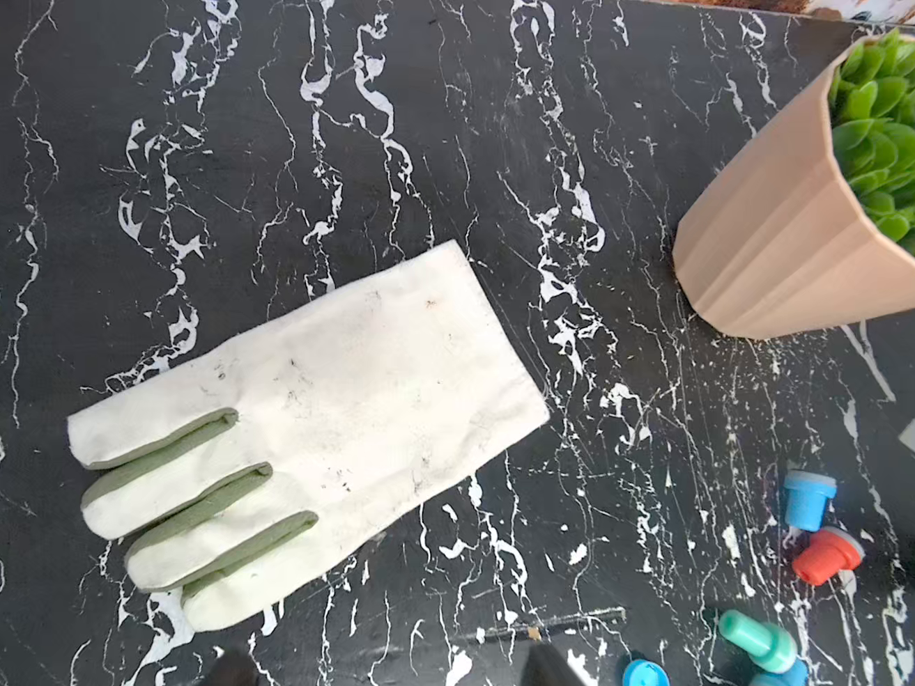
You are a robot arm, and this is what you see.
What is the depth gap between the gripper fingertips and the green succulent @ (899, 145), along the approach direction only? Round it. I'd say 20 cm.
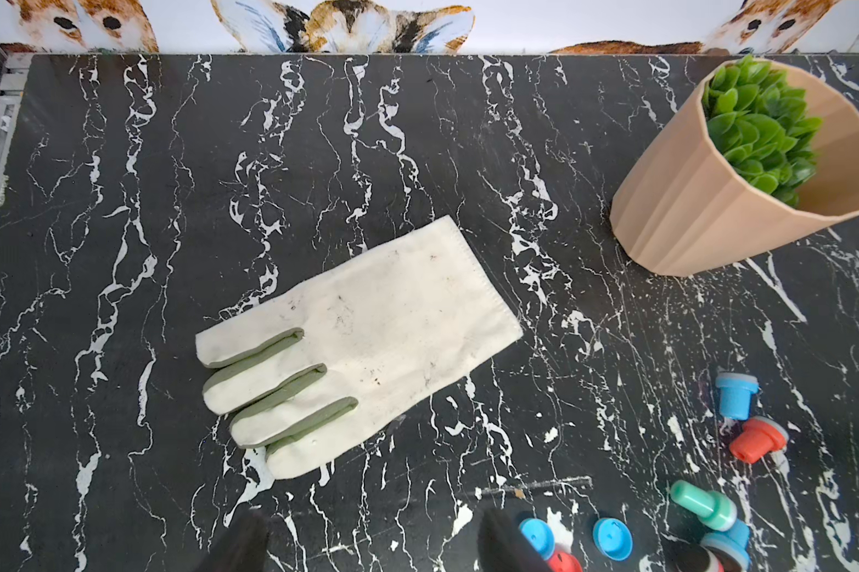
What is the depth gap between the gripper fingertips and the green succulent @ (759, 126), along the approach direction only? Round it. I'd say 23 cm.
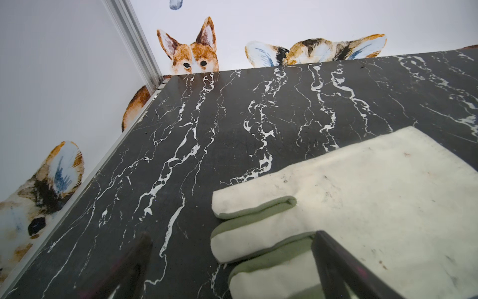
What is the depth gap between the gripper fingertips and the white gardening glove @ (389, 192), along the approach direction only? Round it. I'd say 6 cm.
